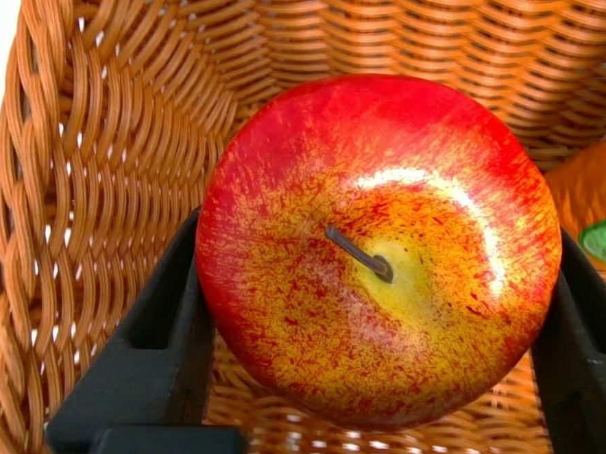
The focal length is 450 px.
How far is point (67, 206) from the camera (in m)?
0.120
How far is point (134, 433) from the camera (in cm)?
6.4
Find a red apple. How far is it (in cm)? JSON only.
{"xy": [371, 159], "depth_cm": 8.0}
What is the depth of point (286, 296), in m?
0.086
